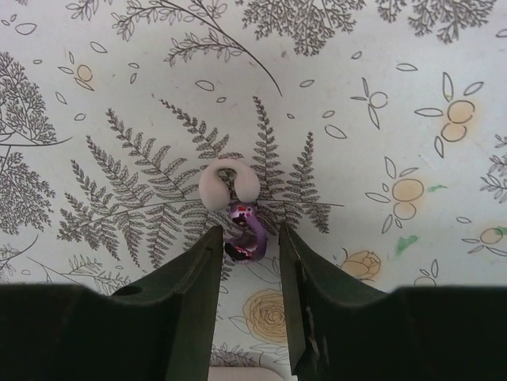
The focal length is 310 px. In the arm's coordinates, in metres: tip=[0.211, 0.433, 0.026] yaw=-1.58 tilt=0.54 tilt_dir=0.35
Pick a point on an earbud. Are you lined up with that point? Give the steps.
Earbud: pixel (214, 192)
Going straight down, the gripper lands at: (252, 231)
Gap right in the image: about -0.015 m
Gap up in the image: about 0.022 m
Image right, in the arm's axes = (cos(yaw), sin(yaw)) = (cos(-1.58), sin(-1.58)) = (-0.009, -1.000)
Image up, in the arm's axes = (-sin(yaw), cos(yaw)) = (1.000, -0.009)
Move = gap right * image right + gap up * image up = -0.015 * (-0.009, -1.000) + 0.022 * (1.000, -0.009) = (0.022, 0.015) m
Goal = tip + move = (0.211, 0.433) + (0.022, 0.015) = (0.233, 0.448) m
Distance to move = sqrt(0.022^2 + 0.015^2) = 0.027 m
Lined up (within 0.02 m)? 0.027 >= 0.02, so no
